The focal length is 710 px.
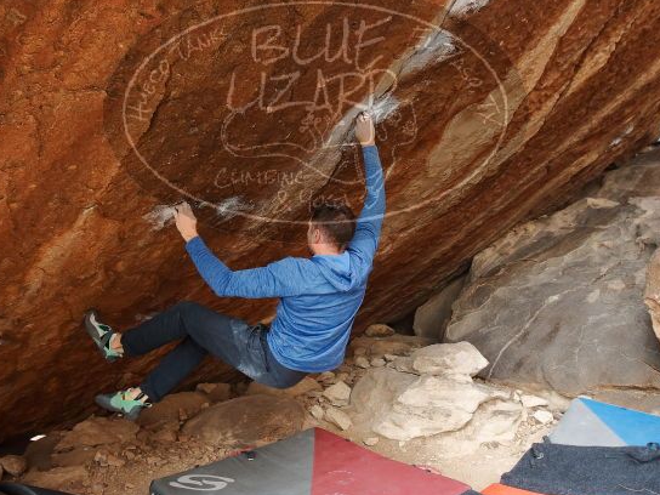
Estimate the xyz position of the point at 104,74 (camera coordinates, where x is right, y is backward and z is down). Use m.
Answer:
(-0.65, -2.04, -0.50)

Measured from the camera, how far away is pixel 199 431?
378 cm

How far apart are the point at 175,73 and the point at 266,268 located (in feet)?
2.59

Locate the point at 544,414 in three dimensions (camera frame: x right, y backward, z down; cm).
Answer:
(116, -388, 90)

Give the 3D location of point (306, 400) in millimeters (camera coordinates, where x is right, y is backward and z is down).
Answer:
(-140, -4201, 903)

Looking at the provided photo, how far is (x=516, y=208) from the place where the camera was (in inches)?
198

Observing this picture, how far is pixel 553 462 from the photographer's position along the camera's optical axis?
127 inches

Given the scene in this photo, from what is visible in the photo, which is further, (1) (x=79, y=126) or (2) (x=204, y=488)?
(2) (x=204, y=488)

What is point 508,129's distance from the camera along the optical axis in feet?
12.0

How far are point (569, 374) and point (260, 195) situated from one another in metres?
2.18

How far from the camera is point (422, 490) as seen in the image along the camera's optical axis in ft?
9.73

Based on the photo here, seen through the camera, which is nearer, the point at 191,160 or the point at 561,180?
the point at 191,160

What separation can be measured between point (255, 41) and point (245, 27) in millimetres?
75

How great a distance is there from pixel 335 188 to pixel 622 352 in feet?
6.57

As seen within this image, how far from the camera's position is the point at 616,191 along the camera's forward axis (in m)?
5.62

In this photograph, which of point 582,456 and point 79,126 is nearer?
point 79,126

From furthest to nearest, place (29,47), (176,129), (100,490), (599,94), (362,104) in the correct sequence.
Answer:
(599,94) → (100,490) → (362,104) → (176,129) → (29,47)

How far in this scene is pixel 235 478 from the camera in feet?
10.2

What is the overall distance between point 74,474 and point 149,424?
0.59m

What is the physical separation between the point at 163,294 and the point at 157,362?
71cm

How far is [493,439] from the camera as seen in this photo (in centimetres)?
372

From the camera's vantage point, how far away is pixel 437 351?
4.35 meters

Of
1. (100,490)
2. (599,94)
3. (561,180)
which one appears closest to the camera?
(100,490)
